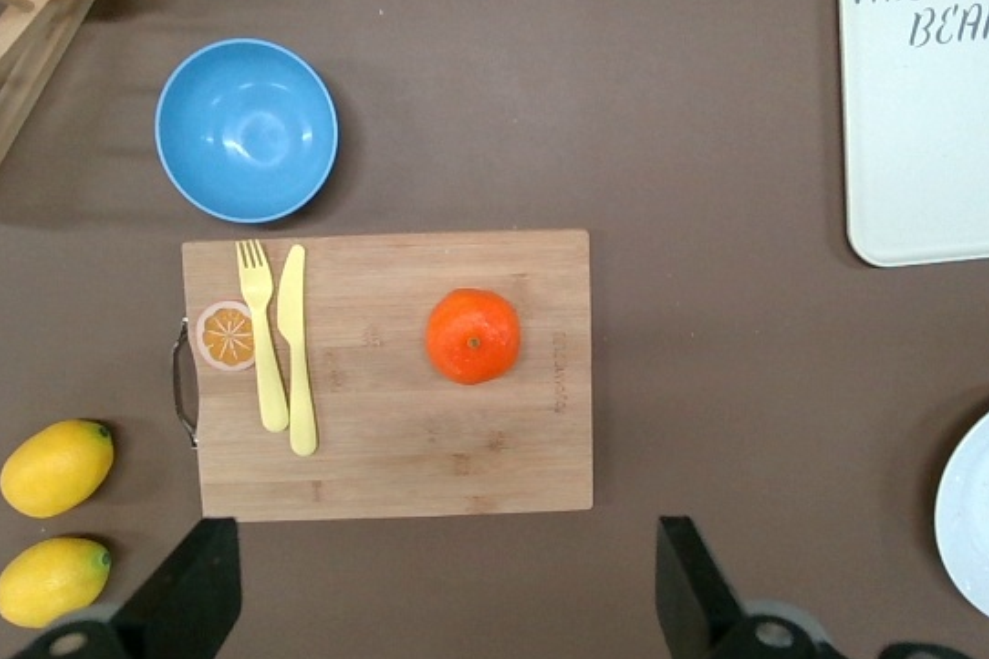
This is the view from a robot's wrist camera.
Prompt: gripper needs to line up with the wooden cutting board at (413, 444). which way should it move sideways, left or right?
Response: left

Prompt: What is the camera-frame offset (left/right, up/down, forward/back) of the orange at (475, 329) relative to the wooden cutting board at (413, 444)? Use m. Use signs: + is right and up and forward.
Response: [0.053, 0.102, -0.066]

